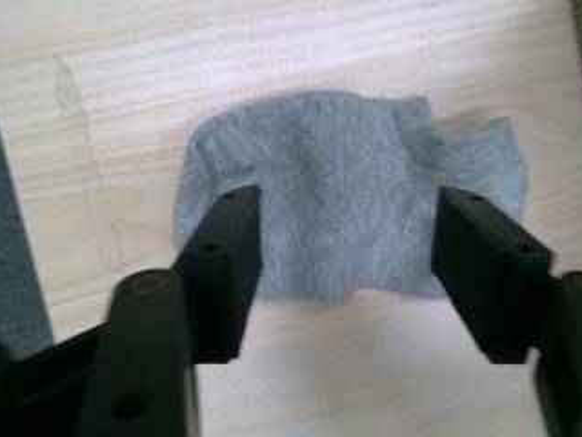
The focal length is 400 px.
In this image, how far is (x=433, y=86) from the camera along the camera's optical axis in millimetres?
160

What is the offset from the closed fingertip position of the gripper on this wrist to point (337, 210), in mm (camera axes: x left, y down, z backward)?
(0, -5, -49)

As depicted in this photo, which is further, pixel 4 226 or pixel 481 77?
pixel 4 226

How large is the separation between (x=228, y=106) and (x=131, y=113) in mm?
40

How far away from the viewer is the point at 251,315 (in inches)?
6.65

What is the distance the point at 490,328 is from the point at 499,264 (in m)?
0.014

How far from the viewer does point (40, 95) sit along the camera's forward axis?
16.9cm

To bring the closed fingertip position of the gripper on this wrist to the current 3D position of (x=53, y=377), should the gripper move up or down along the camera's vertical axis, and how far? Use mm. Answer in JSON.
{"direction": "down", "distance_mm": 25}

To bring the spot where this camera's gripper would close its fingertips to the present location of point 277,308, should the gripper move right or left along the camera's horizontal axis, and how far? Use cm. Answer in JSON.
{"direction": "left", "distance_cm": 2.4}

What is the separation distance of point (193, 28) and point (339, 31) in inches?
2.35

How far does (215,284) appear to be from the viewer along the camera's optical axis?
78mm

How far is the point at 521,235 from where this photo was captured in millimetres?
79

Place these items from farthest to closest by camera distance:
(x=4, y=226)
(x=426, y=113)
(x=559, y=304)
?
(x=4, y=226) → (x=426, y=113) → (x=559, y=304)

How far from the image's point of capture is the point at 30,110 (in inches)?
6.68

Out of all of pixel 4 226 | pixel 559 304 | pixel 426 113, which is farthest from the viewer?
pixel 4 226

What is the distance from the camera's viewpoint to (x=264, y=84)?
164 millimetres

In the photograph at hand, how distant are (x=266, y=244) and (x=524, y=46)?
0.446 feet

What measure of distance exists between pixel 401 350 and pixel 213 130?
0.120 metres

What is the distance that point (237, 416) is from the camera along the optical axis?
6.73 inches

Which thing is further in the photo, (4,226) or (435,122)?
(4,226)

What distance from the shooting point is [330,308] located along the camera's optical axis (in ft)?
0.548

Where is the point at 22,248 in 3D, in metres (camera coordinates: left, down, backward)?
(0.543, 0.061, -0.842)

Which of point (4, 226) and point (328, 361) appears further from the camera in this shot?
point (4, 226)

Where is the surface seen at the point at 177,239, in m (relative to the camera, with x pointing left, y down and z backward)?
(0.046, 0.009, -0.166)

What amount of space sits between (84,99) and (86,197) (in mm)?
40

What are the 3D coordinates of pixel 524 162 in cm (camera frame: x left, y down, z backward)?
(-9.8, -2.3, -15.8)

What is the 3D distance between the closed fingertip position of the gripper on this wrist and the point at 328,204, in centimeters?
4.9
